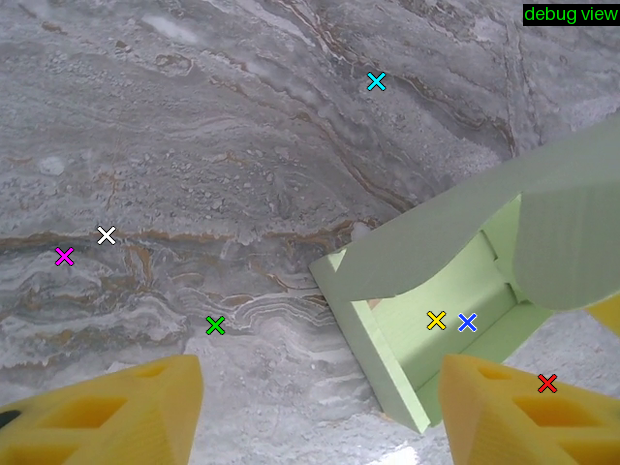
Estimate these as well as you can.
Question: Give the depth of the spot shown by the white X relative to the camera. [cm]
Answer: 19.0cm

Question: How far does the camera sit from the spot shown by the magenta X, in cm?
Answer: 18.0cm

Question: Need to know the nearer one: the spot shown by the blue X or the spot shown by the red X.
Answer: The spot shown by the red X

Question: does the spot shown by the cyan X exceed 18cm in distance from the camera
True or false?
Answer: True

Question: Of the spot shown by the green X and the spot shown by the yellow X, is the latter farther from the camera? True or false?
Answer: True

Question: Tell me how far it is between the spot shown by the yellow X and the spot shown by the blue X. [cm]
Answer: 2.8cm

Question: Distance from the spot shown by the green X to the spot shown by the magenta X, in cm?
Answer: 8.0cm

